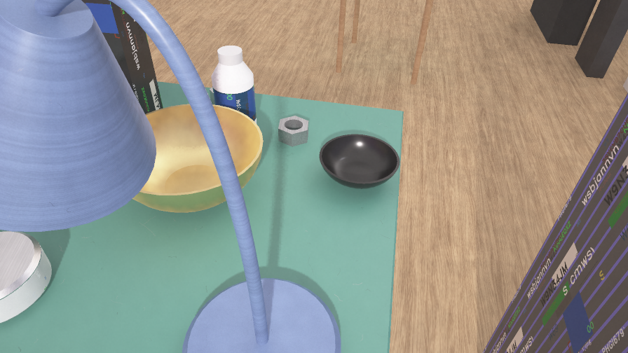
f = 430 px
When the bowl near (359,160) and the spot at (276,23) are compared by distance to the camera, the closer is the bowl near (359,160).
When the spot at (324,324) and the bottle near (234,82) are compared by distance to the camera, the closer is the spot at (324,324).
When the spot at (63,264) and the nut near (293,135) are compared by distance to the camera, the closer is the spot at (63,264).
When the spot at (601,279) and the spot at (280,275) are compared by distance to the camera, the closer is the spot at (280,275).
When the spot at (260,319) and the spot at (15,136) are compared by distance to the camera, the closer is the spot at (15,136).
